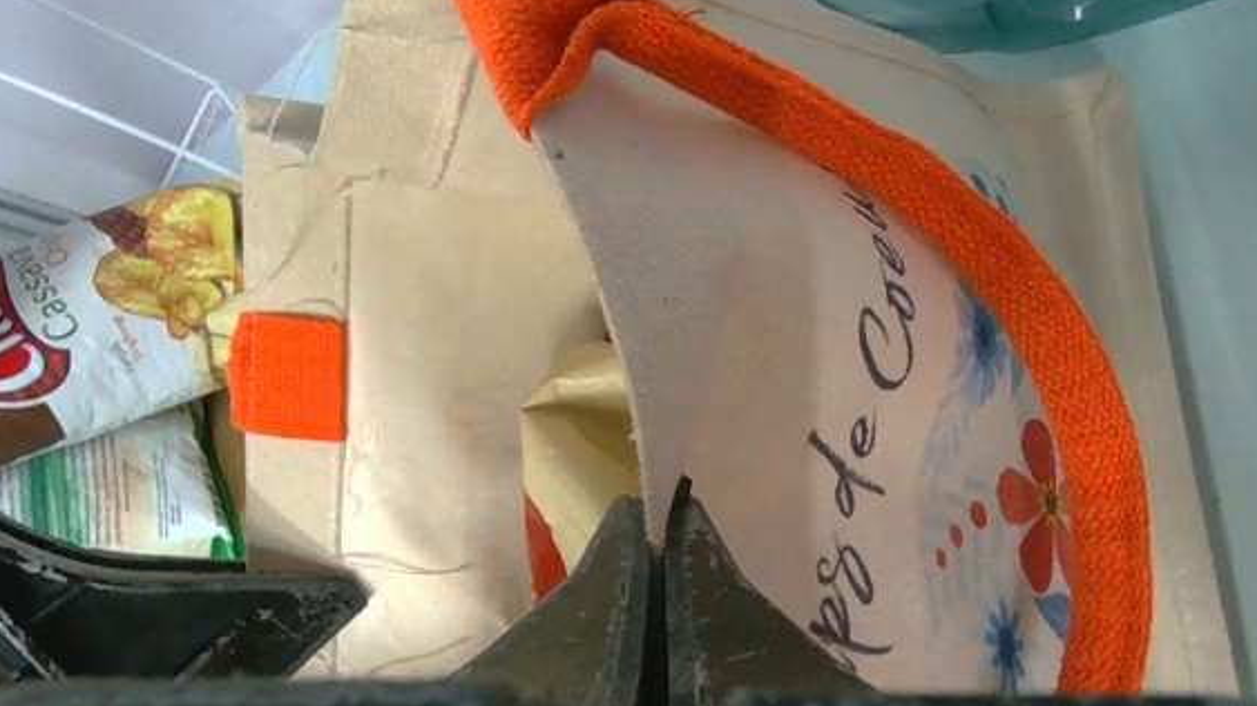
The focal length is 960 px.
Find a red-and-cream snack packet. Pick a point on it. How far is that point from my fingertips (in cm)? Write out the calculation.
Where the fingertips would meet: at (660, 519), depth: about 14.9 cm
Red-and-cream snack packet: at (54, 336), depth: about 56.3 cm
Forward = object depth - fingertip depth = 56.3 - 14.9 = 41.4 cm
Right of the fingertips: about -36.0 cm
Down from the fingertips: about -6.0 cm
Distance = sqrt(forward^2 + right^2 + down^2) = sqrt(41.4^2 + (-36.0)^2 + (-6.0)^2) = 55.2 cm
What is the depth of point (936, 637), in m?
0.18
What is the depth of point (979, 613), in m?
0.19
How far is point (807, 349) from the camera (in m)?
0.17
